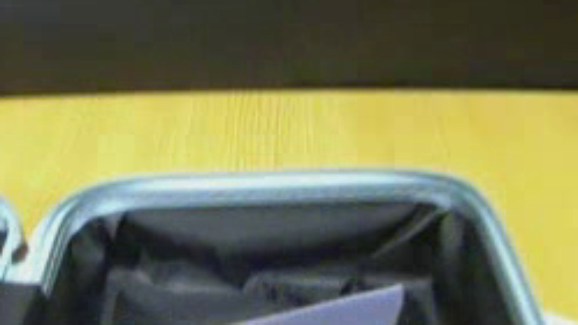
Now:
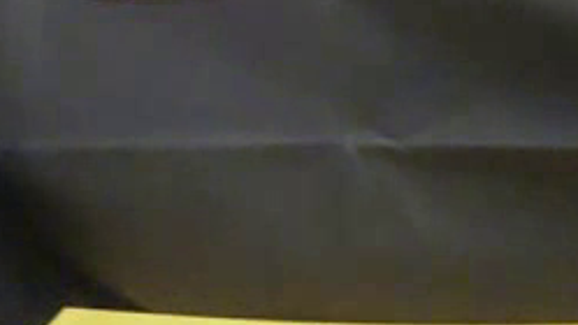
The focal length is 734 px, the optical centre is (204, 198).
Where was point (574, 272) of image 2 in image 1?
[149, 40]
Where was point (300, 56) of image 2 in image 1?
out of view
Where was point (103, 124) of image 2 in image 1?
out of view
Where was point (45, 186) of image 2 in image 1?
out of view
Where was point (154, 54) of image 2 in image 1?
out of view
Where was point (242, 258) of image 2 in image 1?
out of view
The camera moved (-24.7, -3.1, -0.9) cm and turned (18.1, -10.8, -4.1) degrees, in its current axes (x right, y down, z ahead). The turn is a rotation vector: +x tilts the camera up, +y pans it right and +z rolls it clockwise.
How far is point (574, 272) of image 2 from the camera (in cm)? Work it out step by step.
Match in image 1: (149, 40)
Lens distortion: too large to triangulate
Estimated depth ≈ 56.6 cm
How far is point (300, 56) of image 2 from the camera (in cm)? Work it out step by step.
Match in image 1: out of view, so can't triangulate
Estimated depth ≈ 56.3 cm
